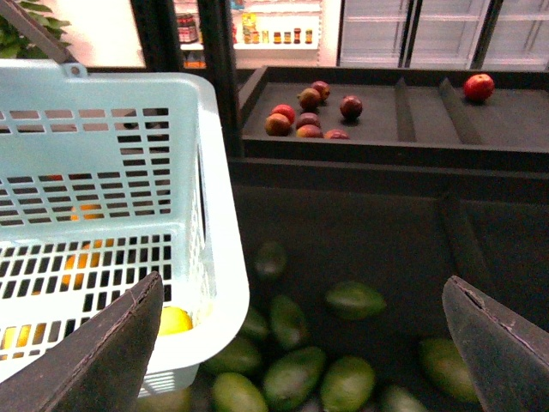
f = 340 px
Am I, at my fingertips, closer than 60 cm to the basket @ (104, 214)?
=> Yes
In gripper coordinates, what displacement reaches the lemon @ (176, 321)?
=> 10.9 cm to the left, 20.3 cm down and 16.8 cm forward
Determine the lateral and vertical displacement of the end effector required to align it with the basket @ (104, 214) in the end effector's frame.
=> 22.2 cm to the left and 14.8 cm down
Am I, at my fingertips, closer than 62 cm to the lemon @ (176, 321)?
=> Yes
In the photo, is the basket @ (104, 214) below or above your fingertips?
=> Above
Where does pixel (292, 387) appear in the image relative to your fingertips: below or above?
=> Below
